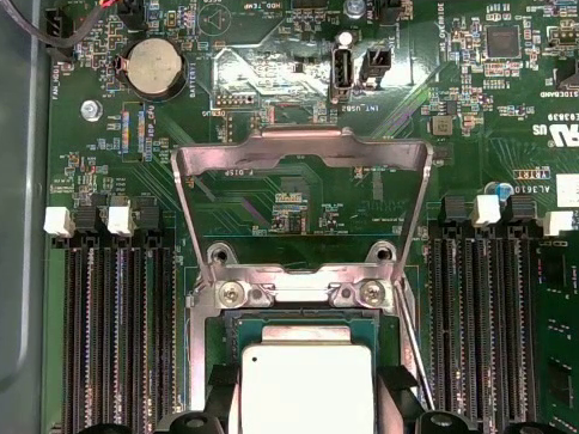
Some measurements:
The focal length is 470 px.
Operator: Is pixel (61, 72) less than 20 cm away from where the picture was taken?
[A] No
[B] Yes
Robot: [B]
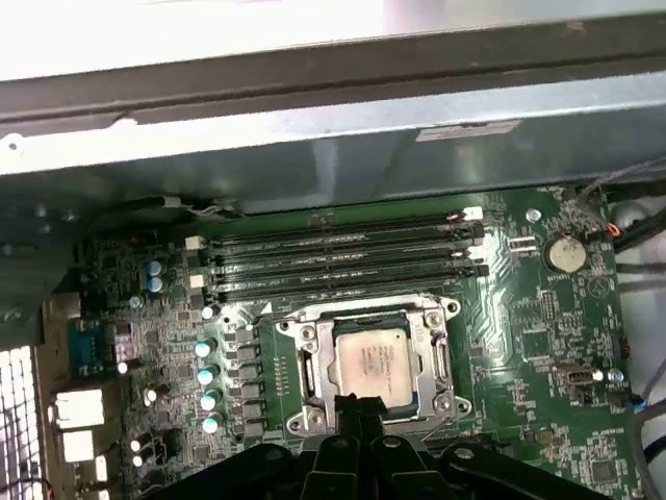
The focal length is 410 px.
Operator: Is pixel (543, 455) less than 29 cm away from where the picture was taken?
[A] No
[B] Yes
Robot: [B]
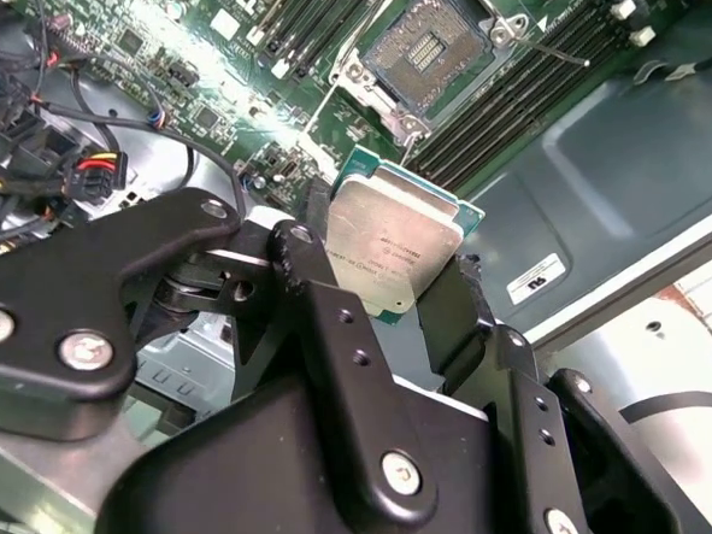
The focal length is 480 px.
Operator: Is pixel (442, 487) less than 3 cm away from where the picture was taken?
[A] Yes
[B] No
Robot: [B]
